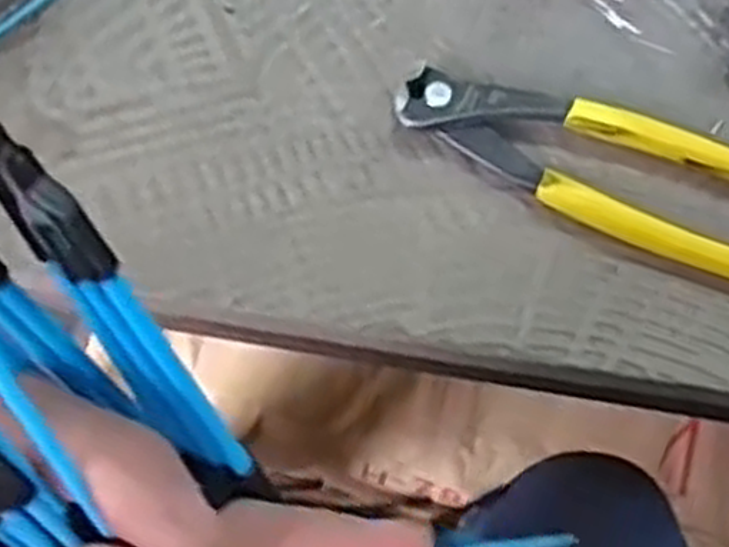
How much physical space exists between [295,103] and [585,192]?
0.12 metres

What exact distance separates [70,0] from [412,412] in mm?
578

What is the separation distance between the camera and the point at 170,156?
0.39 m

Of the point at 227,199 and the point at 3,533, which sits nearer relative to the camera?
the point at 3,533

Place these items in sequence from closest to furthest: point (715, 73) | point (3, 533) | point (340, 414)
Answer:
point (3, 533), point (715, 73), point (340, 414)

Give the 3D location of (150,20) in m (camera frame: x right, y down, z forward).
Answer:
(-0.082, -0.098, 0.408)

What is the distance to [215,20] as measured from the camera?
40.7 cm

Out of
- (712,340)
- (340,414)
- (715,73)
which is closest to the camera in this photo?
(712,340)

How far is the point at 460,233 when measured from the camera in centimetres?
36.9

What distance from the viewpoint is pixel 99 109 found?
1.286 ft

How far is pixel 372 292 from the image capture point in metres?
0.36

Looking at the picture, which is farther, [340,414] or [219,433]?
[340,414]

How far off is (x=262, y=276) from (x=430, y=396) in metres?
0.57

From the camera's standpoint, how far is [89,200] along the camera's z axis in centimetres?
37.3

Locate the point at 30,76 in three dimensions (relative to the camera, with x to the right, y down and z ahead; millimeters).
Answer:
(-123, -74, 399)

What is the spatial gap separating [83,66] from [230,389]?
57.3 centimetres

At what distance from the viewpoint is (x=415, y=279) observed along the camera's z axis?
1.193 feet

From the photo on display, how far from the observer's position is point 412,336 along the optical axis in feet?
1.16

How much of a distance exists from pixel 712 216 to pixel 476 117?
0.10m

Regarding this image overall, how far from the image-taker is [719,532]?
88.7 cm

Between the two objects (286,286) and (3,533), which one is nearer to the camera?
(3,533)

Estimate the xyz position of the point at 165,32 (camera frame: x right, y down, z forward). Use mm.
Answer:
(-76, -93, 406)

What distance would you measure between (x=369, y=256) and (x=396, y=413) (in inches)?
22.51
